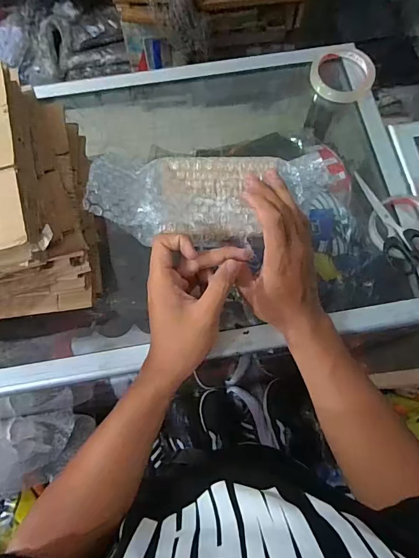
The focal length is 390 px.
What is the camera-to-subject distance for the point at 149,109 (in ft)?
7.06

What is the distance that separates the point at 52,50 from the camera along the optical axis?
64.86 inches

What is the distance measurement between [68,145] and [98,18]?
4.839 feet

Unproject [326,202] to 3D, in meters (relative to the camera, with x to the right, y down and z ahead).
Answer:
(0.174, -0.114, 0.585)

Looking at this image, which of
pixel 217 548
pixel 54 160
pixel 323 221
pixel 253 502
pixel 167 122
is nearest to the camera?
pixel 217 548

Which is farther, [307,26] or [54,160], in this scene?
[307,26]

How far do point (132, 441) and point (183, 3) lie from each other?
1.41m

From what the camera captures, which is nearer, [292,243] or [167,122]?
[292,243]

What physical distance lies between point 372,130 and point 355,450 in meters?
0.43

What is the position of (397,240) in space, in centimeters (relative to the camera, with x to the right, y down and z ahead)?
(23.1, -4.7, 48.2)

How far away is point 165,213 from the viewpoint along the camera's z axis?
386 mm

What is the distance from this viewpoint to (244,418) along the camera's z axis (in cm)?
114.7

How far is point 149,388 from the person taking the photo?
0.38m

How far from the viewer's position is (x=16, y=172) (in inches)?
14.40

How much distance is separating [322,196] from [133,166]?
29.6 centimetres

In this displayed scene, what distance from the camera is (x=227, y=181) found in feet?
1.41

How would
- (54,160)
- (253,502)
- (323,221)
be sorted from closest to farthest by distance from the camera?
(253,502)
(54,160)
(323,221)

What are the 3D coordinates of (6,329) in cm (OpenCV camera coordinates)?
(-30.9, 7.7, 59.7)

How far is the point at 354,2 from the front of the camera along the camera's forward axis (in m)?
1.53

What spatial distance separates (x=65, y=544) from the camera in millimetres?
354

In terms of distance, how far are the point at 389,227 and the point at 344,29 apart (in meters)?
1.48

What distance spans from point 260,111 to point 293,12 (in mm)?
567

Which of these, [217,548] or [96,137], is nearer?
[217,548]
